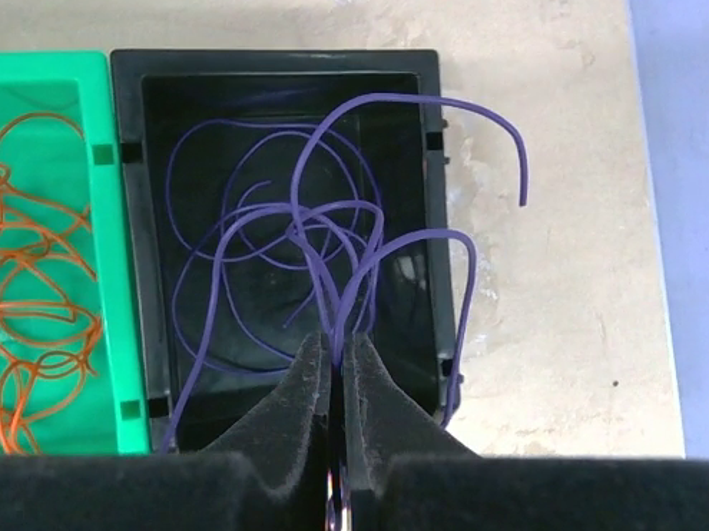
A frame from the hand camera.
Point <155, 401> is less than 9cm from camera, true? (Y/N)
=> N
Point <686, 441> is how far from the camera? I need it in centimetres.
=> 38.4cm
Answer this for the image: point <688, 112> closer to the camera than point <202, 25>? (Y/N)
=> N
